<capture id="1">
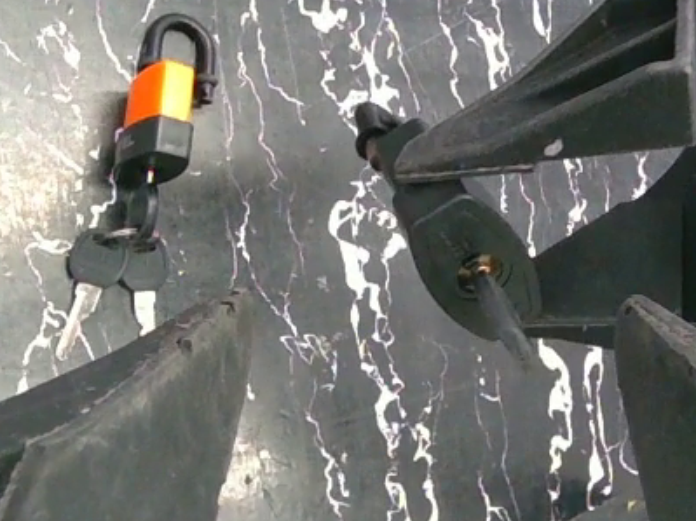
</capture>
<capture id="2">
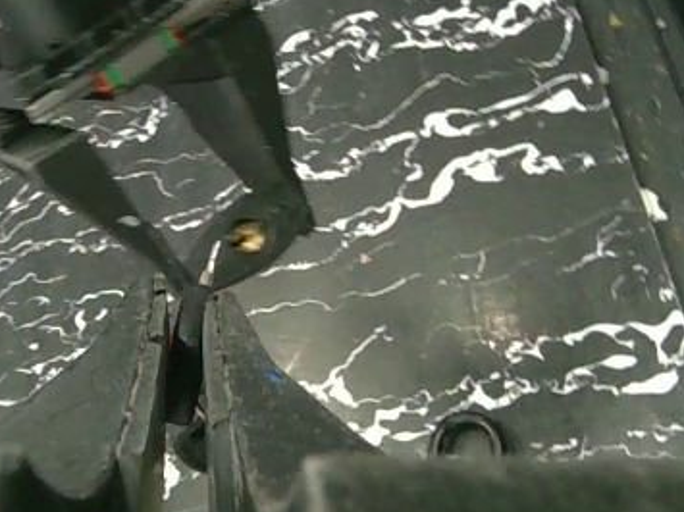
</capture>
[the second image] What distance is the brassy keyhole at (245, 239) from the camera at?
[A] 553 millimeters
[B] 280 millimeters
B
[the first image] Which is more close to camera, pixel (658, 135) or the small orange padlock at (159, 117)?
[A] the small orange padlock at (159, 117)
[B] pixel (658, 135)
B
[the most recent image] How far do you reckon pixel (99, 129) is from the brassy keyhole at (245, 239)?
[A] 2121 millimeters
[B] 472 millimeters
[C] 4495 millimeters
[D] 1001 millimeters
B
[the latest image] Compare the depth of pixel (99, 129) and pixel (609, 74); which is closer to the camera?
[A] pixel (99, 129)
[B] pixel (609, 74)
B
